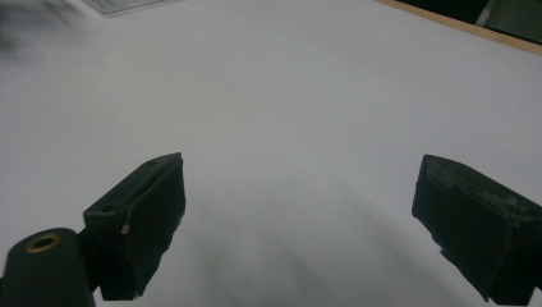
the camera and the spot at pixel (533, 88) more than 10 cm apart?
yes

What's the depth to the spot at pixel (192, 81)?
Close to 23.6 cm.

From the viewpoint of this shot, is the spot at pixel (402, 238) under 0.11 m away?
no

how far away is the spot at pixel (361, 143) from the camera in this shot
About 19.4 cm from the camera.

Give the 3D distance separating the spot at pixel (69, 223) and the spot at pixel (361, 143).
That's roughly 18.0 cm.

